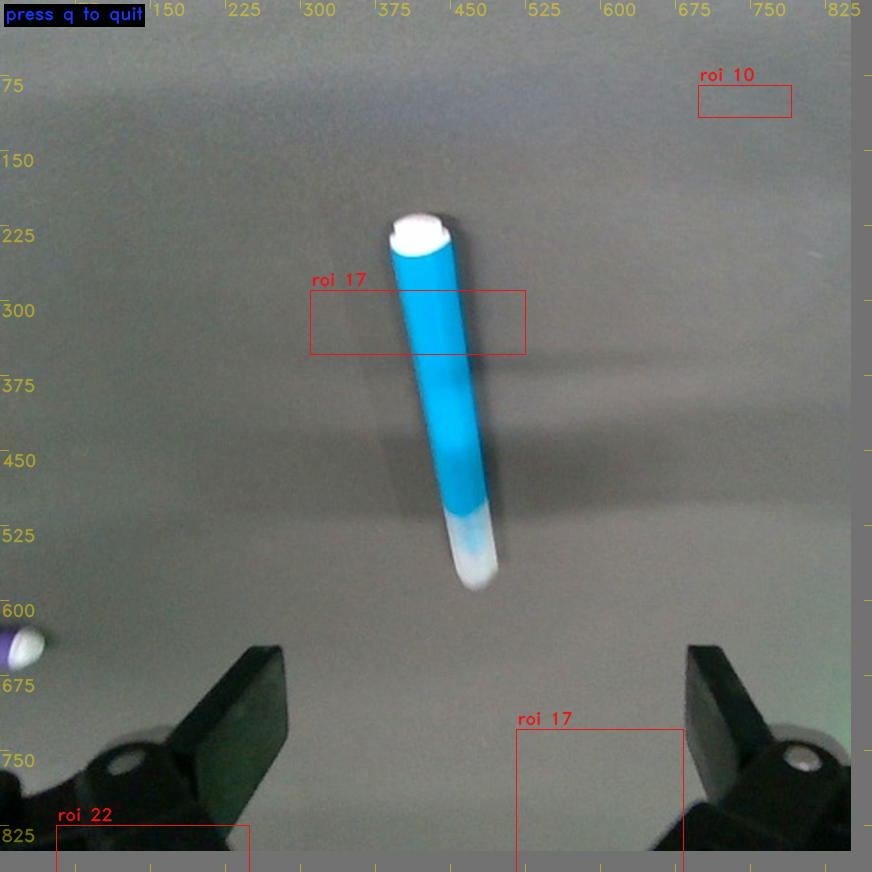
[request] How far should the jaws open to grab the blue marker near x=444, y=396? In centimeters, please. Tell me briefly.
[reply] Approximately 1.6 centimetres.
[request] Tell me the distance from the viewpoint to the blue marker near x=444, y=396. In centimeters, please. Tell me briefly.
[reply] 20.0 centimetres or so.
